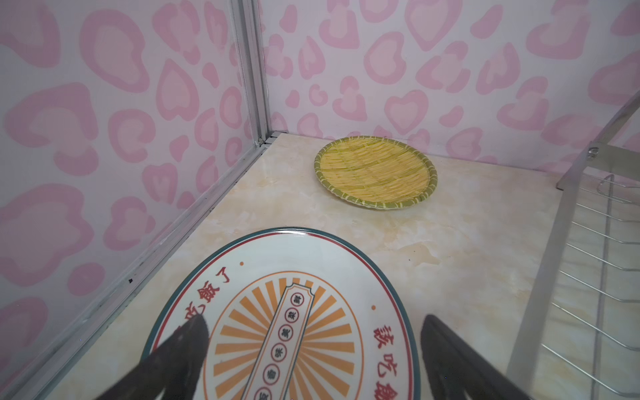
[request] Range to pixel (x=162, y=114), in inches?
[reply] That's 11.7 inches.
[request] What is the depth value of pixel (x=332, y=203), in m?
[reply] 0.314 metres from the camera.
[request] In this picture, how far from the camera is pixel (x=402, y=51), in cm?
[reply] 36.2 centimetres from the camera.
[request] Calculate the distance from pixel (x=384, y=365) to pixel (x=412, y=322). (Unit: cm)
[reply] I'd say 4.9 centimetres.
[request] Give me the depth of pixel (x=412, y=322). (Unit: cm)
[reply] About 19.7 centimetres.
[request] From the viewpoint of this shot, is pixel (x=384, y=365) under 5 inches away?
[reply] No
